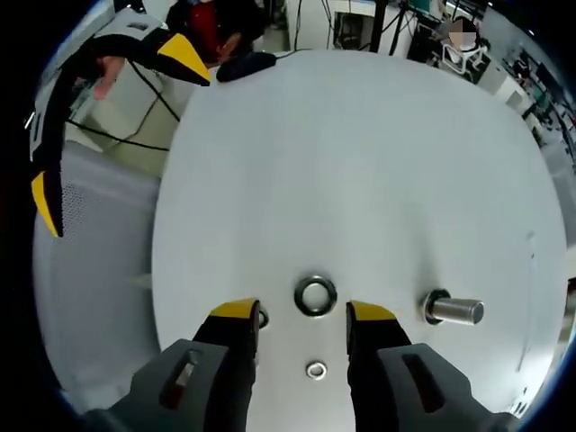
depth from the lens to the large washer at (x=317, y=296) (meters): 0.147
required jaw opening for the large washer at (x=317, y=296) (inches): 1.4
